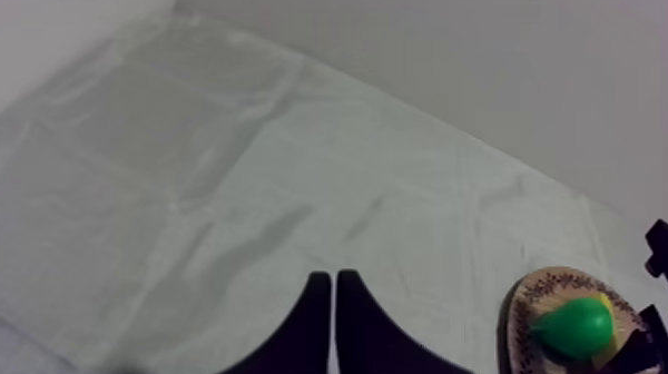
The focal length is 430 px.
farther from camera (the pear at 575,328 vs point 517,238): Point 517,238
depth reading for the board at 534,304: 41.0 cm
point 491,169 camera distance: 61.5 cm
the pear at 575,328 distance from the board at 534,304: 7.0 cm
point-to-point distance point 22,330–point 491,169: 60.6 cm
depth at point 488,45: 60.4 cm
